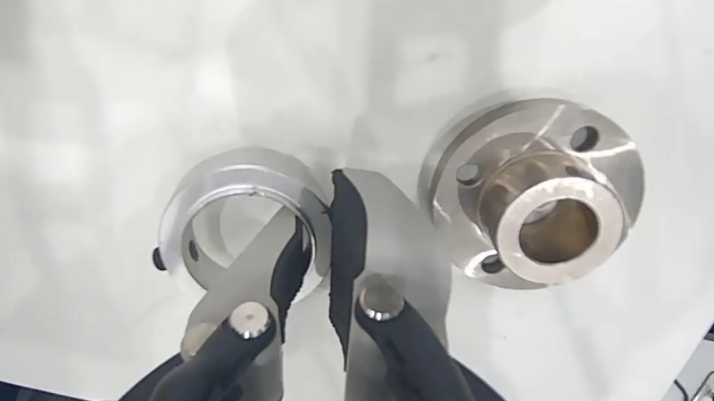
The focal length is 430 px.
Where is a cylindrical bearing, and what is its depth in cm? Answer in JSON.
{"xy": [530, 189], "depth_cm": 9.9}
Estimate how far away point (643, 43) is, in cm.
10.2
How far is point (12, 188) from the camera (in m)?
0.142
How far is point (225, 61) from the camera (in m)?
0.116
